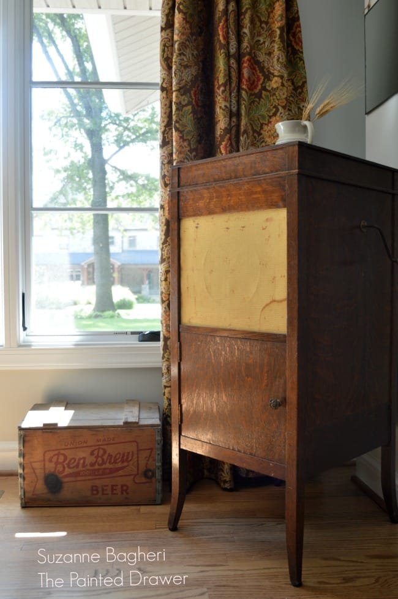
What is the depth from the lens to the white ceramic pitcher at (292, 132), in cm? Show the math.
Edges: (276, 132), (313, 131)
Actual size parallel to the image plane ≈ 11.5 cm
Size in pixels = √((313 − 276)² + (132 − 131)²) = 37 px
Focal length ≈ 530 px
Distance = focal length × actual size ÷ size in pixels = 530 × 11.5 ÷ 37 = 164.7 cm
